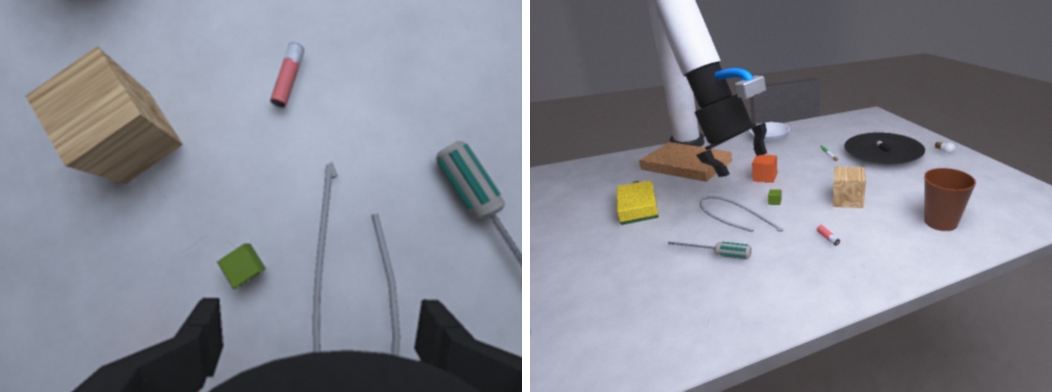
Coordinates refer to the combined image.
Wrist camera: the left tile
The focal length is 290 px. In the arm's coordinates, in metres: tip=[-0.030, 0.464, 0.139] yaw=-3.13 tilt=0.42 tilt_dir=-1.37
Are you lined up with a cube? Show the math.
Cube: pixel (104, 119)
Going straight down, the gripper lands at: (320, 288)
Gap right in the picture ~ -0.141 m
Gap up in the picture ~ 0.114 m
Picture right, in the arm's axes = (cos(yaw), sin(yaw)) = (cos(-3.13), sin(-3.13)) = (-1.000, -0.012)
Picture up, in the arm's axes = (-sin(yaw), cos(yaw)) = (0.012, -1.000)
Move = gap right * picture right + gap up * picture up = -0.141 * (-1.000, -0.012) + 0.114 * (0.012, -1.000) = (0.142, -0.112) m
New position = tip + move = (-0.030, 0.464) + (0.142, -0.112) = (0.112, 0.352) m
Distance to move = sqrt(0.142**2 + (-0.112)**2) = 0.181 m
Lined up (within 0.02 m)? 0.181 >= 0.02, so no
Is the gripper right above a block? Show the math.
Block: pixel (241, 265)
Going straight down, the gripper lands at: (320, 288)
Gap right in the picture ~ -0.057 m
Gap up in the picture ~ 0.019 m
Picture right, in the arm's axes = (cos(yaw), sin(yaw)) = (cos(-3.13), sin(-3.13)) = (-1.000, -0.012)
Picture up, in the arm's axes = (-sin(yaw), cos(yaw)) = (0.012, -1.000)
Move = gap right * picture right + gap up * picture up = -0.057 * (-1.000, -0.012) + 0.019 * (0.012, -1.000) = (0.057, -0.018) m
New position = tip + move = (-0.030, 0.464) + (0.057, -0.018) = (0.027, 0.446) m
Distance to move = sqrt(0.057**2 + (-0.018)**2) = 0.060 m
Lined up (within 0.02 m)? 0.060 >= 0.02, so no
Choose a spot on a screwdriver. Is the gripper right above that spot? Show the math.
Screwdriver: pixel (484, 202)
Going straight down, the gripper lands at: (320, 288)
Gap right in the picture ~ 0.114 m
Gap up in the picture ~ 0.064 m
Picture right, in the arm's axes = (cos(yaw), sin(yaw)) = (cos(-3.13), sin(-3.13)) = (-1.000, -0.012)
Picture up, in the arm's axes = (-sin(yaw), cos(yaw)) = (0.012, -1.000)
Move = gap right * picture right + gap up * picture up = 0.114 * (-1.000, -0.012) + 0.064 * (0.012, -1.000) = (-0.113, -0.065) m
New position = tip + move = (-0.030, 0.464) + (-0.113, -0.065) = (-0.143, 0.399) m
Distance to move = sqrt((-0.113)**2 + (-0.065)**2) = 0.130 m
Lined up (within 0.02 m)? 0.130 >= 0.02, so no
